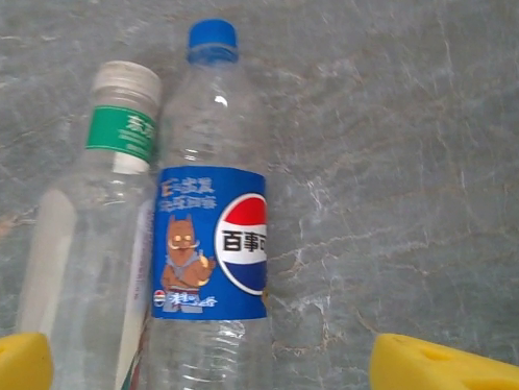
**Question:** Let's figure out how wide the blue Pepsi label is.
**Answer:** 2.3 inches.

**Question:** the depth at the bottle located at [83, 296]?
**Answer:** 7.9 inches.

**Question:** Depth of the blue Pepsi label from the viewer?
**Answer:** 7.8 inches.

